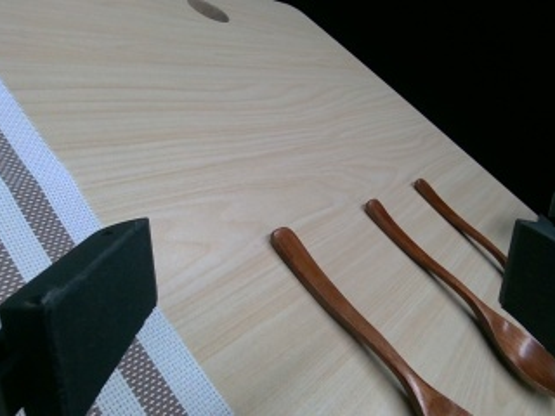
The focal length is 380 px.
Q1. I'm trying to figure out if pixel column 496, row 236 or pixel column 113, row 148 is closer to the camera. Which?
(A) pixel column 496, row 236
(B) pixel column 113, row 148
A1. B

Q2. Report the depth value at pixel column 462, row 276.
(A) 291 millimeters
(B) 586 millimeters
A2. A

Q3. pixel column 247, row 115 further from lens than pixel column 457, row 337
(A) Yes
(B) No
A3. A

Q4. I need to know which of pixel column 233, row 297 and pixel column 366, row 130 is farther from the camera.
(A) pixel column 233, row 297
(B) pixel column 366, row 130
A4. B

Q5. What's the distance between pixel column 233, row 297 and pixel column 366, row 130?
(A) 515 millimeters
(B) 282 millimeters
(C) 154 millimeters
A5. B

